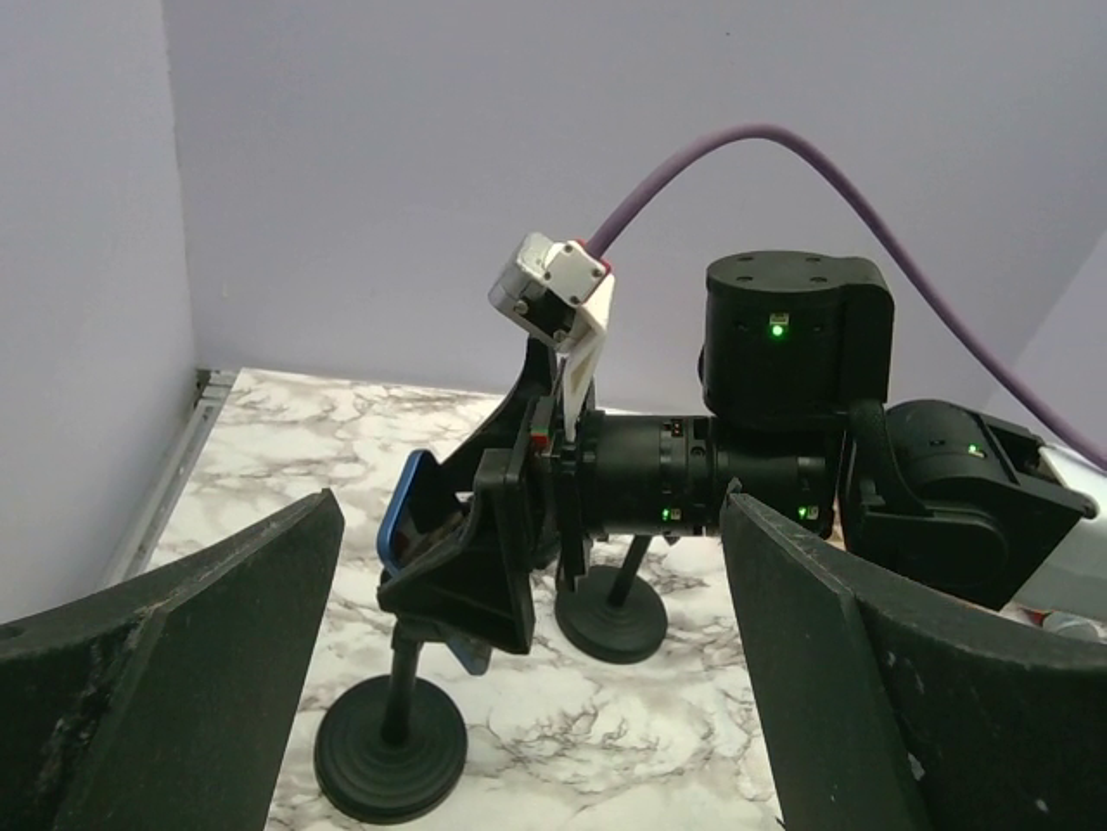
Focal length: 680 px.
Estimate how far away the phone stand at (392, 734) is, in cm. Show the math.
Real size ≈ 11.1 cm
Endpoints: (343, 695), (454, 785)
Size in pixels = sqrt((454 - 343)^2 + (785 - 695)^2) = 143 px
Distance from the camera = focal length * real size / size in pixels = 680 * 11.1 / 143 = 52.8 cm
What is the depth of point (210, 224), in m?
0.779
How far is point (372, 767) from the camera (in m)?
0.482
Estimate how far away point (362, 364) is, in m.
0.911
